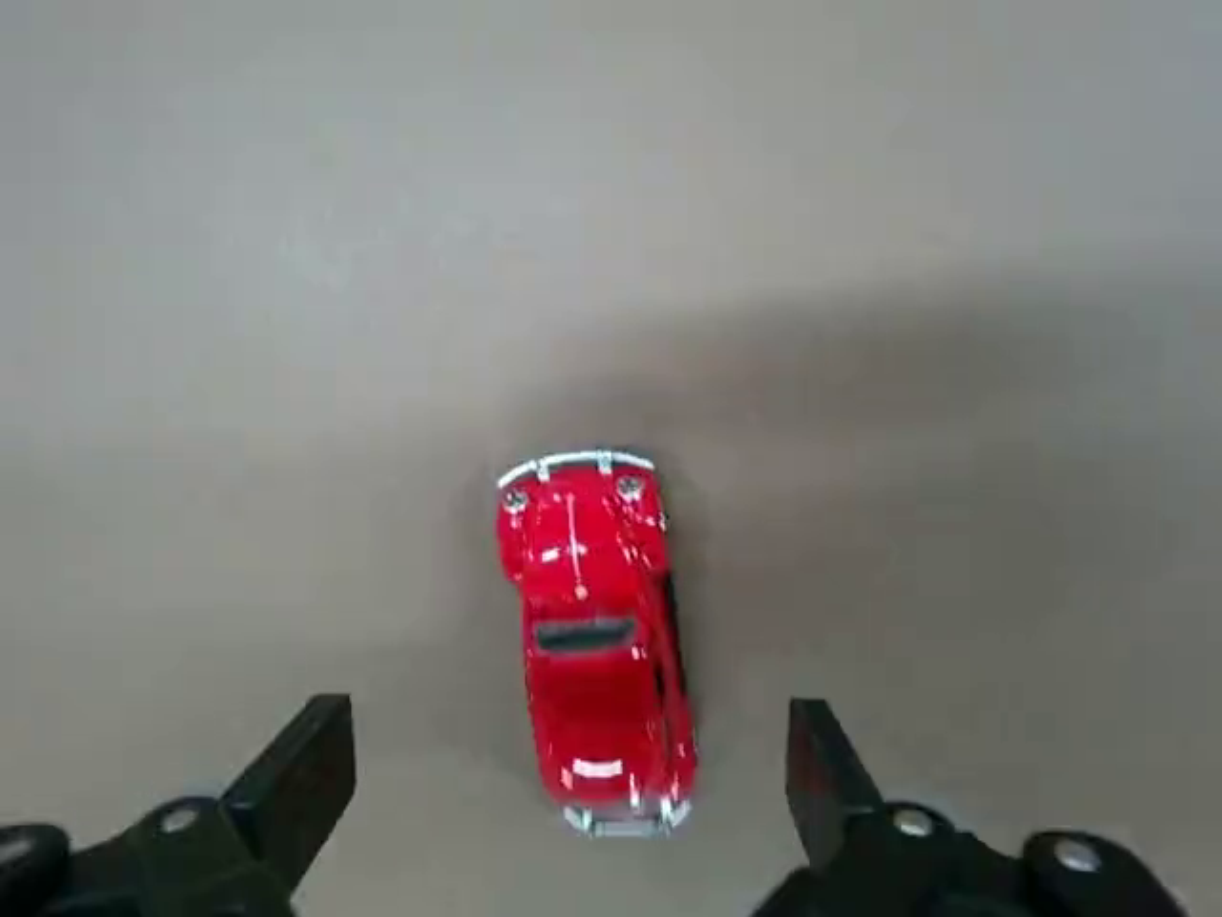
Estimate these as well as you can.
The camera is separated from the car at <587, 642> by 0.19 m.
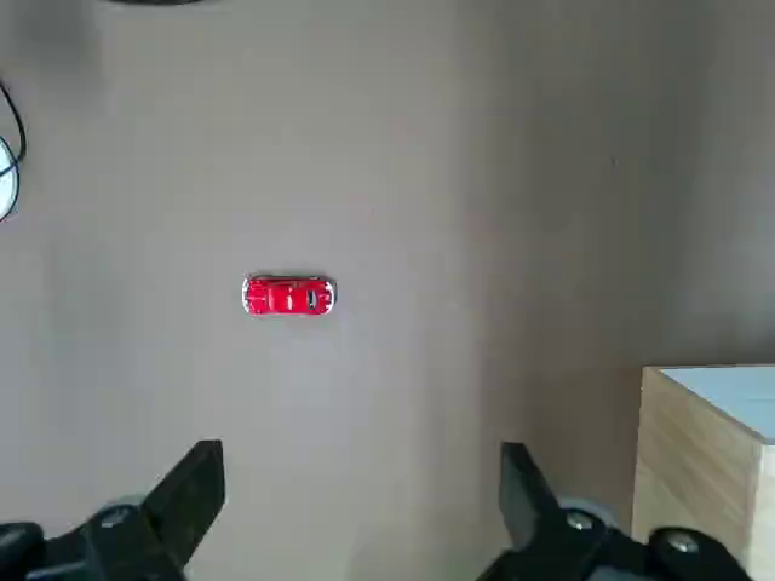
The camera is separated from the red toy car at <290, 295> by 0.58 m.
